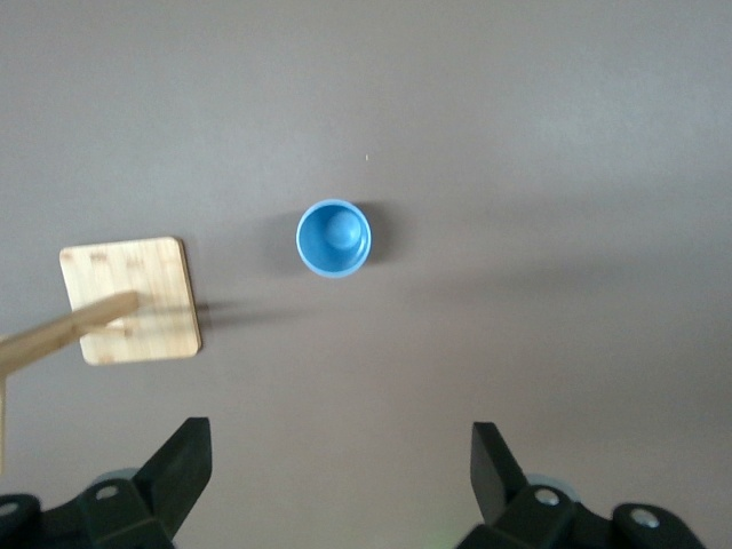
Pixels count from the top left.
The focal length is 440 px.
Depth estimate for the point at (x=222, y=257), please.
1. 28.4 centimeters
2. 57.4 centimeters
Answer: 2
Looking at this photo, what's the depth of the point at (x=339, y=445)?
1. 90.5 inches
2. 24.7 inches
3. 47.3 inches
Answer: 2
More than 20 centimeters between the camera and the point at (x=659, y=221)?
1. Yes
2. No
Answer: 1
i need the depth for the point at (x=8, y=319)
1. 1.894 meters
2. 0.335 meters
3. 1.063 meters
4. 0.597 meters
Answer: 4
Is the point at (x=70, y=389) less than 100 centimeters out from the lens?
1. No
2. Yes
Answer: 2
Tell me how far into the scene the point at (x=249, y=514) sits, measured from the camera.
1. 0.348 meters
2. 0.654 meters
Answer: 2
